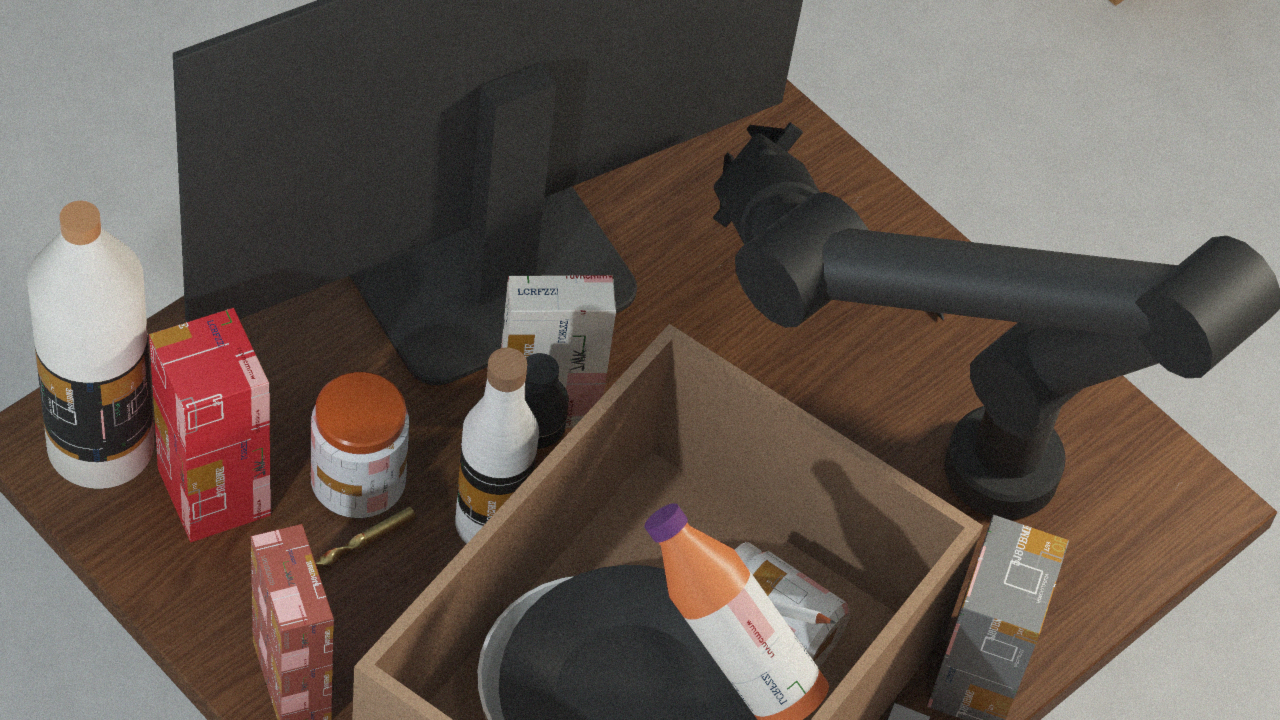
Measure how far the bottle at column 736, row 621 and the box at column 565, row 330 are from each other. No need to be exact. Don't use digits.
Thirty-two centimetres

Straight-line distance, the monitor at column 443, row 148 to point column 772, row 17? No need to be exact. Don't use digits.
Thirty-one centimetres

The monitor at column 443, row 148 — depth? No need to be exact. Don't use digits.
Two hundred fifty-one centimetres

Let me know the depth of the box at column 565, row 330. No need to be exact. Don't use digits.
Two hundred fifty centimetres

